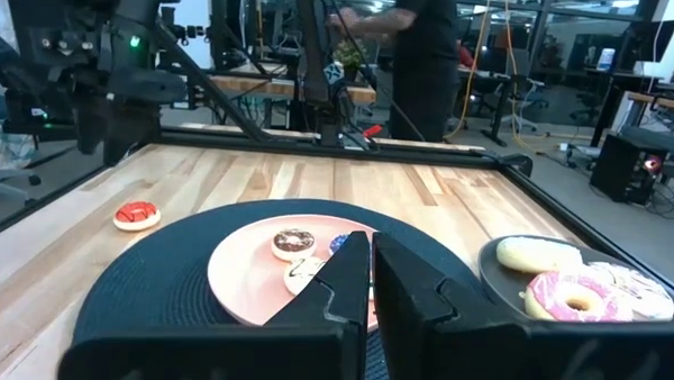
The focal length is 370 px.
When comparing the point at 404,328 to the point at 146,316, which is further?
the point at 146,316

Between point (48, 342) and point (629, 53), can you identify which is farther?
point (629, 53)

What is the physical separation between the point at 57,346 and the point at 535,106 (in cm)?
467.0

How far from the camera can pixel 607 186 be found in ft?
9.981

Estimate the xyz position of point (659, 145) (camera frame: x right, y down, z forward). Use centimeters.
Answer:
(252.2, -34.6, 278.0)

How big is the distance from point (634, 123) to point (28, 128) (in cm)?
451.5

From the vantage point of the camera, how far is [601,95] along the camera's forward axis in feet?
12.643

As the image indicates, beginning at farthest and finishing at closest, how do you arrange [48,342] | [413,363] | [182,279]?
[182,279]
[48,342]
[413,363]

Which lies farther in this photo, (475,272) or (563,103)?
(563,103)

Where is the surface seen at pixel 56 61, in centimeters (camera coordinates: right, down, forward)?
(-27.4, -12.6, 35.9)

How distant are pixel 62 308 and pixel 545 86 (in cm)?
467.9

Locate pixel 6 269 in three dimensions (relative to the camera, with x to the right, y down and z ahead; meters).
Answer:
(-0.323, 0.077, 0.359)

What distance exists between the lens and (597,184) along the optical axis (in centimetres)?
315.2

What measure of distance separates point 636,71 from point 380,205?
13.687 feet

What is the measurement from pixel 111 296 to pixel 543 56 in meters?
4.662

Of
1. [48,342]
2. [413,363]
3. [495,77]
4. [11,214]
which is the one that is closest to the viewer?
[413,363]

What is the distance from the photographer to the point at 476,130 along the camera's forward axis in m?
4.158

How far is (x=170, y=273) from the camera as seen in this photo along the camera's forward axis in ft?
1.202

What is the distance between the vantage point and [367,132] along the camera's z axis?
82.6cm

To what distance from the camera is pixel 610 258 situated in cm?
42.1

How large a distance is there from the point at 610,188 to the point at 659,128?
3.463ft

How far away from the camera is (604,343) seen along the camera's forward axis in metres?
0.034

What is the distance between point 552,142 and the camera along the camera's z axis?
407.1 centimetres
